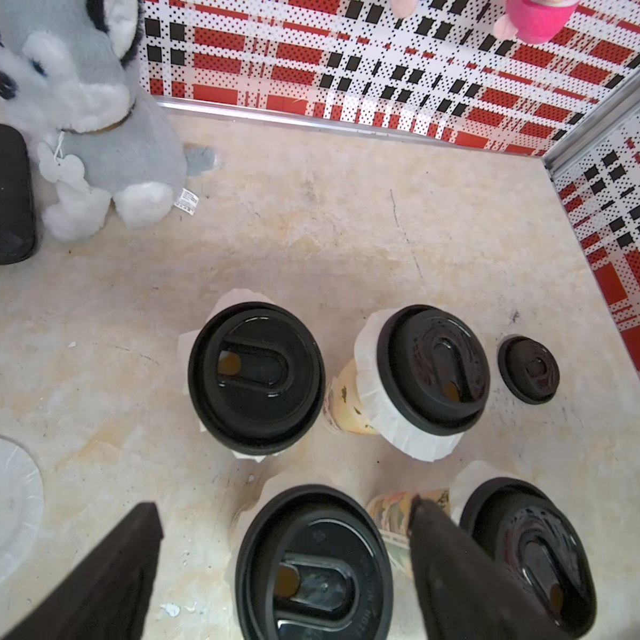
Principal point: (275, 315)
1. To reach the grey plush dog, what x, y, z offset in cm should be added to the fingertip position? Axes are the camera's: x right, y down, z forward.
(-15.5, -20.8, 19.8)
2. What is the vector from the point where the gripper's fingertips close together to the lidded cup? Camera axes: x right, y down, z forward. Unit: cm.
(1.6, 7.1, 9.1)
